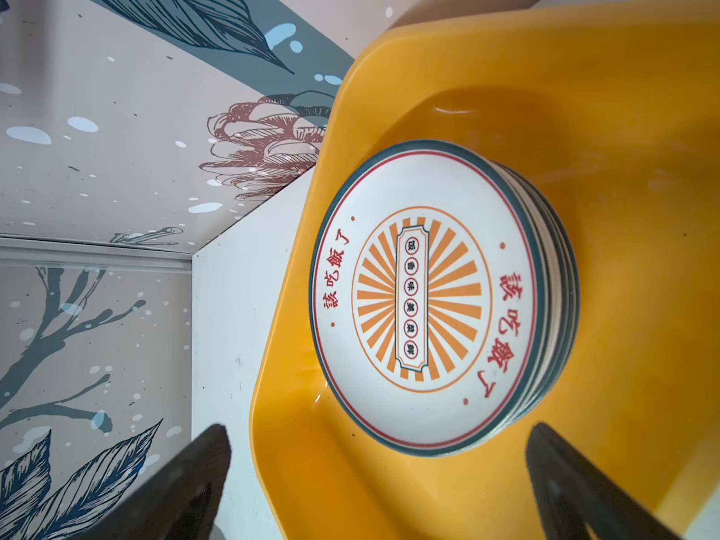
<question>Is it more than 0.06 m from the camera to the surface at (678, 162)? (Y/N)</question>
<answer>Y</answer>
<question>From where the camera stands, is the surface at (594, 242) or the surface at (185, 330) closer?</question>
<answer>surface at (594, 242)</answer>
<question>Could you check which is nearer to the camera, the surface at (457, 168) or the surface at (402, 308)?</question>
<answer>surface at (457, 168)</answer>
